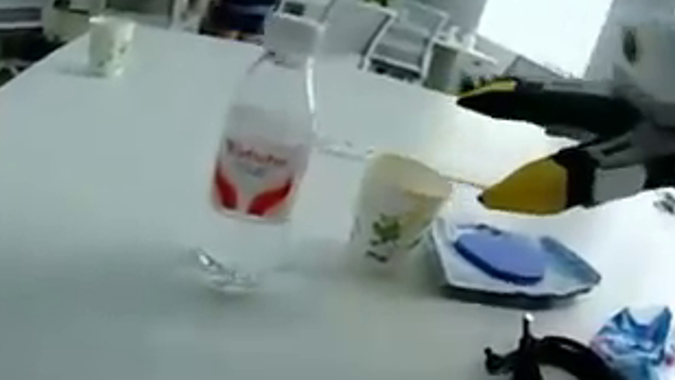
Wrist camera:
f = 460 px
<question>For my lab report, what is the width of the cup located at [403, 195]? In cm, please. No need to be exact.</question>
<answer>6 centimeters</answer>
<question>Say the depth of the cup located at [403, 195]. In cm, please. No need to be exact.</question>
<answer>33 centimeters</answer>
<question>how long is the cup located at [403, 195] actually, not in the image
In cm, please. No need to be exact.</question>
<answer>9 centimeters</answer>
